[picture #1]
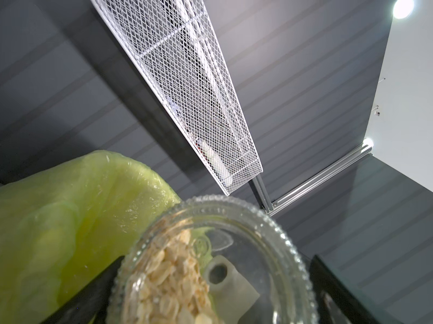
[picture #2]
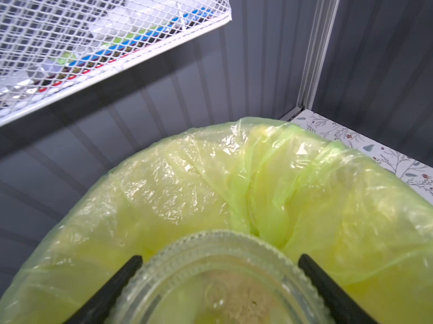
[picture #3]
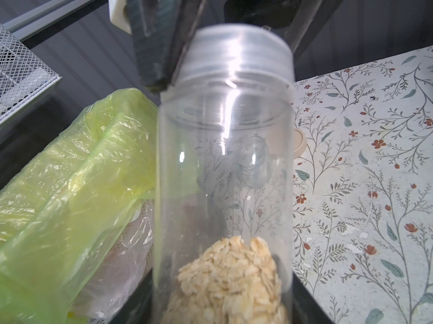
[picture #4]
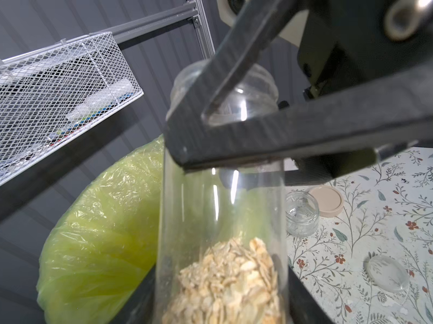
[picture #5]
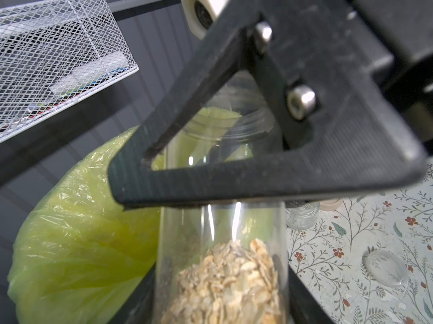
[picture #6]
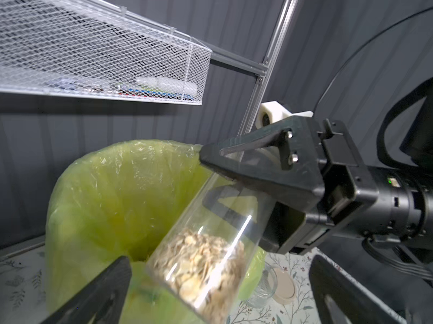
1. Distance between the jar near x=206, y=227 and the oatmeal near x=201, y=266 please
About 0.019m.
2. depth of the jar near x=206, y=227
About 0.103m.
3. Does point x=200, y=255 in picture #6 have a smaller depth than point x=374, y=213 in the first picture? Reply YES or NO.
YES.
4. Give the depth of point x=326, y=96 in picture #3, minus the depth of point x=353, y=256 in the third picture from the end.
0.092m.
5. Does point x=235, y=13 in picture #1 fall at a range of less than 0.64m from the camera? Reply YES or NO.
YES.
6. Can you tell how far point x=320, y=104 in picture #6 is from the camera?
About 0.605m.
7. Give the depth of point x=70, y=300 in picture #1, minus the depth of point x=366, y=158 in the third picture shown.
-0.254m.
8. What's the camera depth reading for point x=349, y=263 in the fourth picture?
About 0.356m.
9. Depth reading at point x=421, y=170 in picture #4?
About 0.446m.
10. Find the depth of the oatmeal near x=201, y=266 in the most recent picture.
About 0.091m.
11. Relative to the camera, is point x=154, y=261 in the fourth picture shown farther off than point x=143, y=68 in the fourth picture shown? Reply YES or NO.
NO.
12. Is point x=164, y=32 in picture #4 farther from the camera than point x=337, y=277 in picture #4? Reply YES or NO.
YES.
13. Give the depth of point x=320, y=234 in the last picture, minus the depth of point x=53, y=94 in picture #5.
-0.176m.
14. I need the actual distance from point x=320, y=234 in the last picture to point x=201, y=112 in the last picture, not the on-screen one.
About 0.540m.
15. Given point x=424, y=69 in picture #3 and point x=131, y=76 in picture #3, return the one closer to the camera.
Point x=424, y=69 in picture #3.
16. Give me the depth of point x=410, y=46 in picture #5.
About 0.037m.
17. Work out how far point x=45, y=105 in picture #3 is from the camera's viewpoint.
About 0.436m.
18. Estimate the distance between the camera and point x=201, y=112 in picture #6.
About 0.606m.
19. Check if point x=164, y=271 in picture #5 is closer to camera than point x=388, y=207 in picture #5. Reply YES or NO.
YES.
